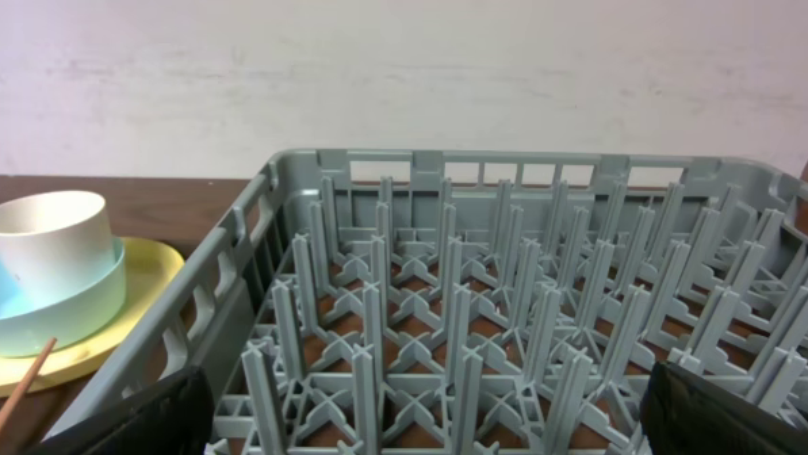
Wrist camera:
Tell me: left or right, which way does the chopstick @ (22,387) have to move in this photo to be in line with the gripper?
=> right
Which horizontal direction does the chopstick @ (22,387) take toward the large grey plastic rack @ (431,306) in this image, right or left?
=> right
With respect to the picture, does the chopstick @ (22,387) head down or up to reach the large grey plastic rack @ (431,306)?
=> up
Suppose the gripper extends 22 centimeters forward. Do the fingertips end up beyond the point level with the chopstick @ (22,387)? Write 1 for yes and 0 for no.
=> 1
